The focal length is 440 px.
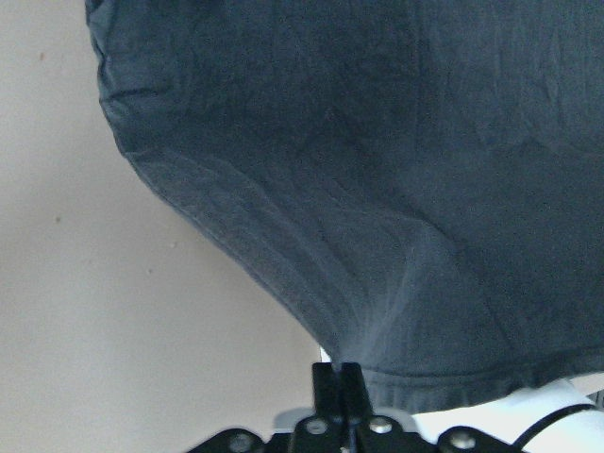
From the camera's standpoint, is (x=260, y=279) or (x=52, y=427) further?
(x=52, y=427)

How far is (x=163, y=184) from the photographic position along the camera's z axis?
31.0 centimetres

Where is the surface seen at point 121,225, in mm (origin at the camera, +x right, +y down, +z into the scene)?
(-139, -3, 337)

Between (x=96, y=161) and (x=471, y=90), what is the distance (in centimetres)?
31.1

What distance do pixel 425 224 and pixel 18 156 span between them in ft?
1.02

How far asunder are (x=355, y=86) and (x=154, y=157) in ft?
0.54

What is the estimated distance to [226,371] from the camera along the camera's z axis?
380 millimetres

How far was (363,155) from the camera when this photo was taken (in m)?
0.36

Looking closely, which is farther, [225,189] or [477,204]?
[477,204]

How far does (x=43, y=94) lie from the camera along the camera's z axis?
0.999 feet

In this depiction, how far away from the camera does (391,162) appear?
1.201 ft

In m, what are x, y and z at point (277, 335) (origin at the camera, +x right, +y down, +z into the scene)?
(-0.022, 0.093, 0.386)

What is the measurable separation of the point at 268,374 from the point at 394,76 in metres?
0.28

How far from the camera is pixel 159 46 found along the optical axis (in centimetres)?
31.4

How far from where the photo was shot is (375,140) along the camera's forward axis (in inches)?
14.26

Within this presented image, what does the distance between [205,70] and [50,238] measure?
16.8 centimetres

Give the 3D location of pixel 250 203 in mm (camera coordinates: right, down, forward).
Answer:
(-36, -18, 308)

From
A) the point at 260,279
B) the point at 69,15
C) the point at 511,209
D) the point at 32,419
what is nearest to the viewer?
the point at 260,279

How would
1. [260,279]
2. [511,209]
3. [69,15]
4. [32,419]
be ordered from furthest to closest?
[511,209] → [32,419] → [69,15] → [260,279]

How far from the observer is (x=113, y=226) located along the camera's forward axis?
1.103 ft

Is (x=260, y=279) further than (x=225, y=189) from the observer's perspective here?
No

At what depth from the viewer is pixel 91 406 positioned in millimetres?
354

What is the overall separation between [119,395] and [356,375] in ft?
0.96
